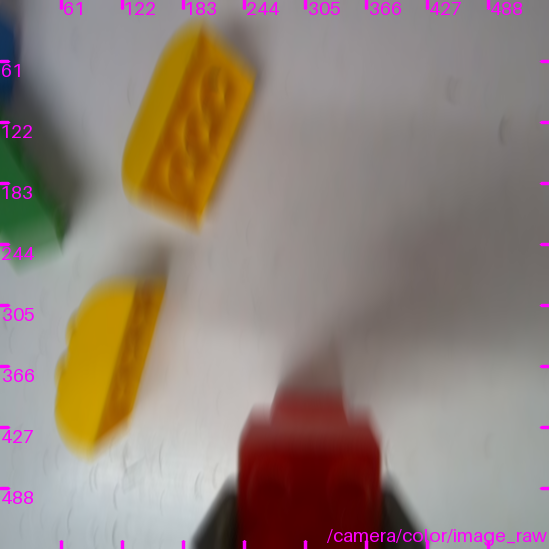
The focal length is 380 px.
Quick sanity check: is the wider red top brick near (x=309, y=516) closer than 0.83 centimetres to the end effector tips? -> no
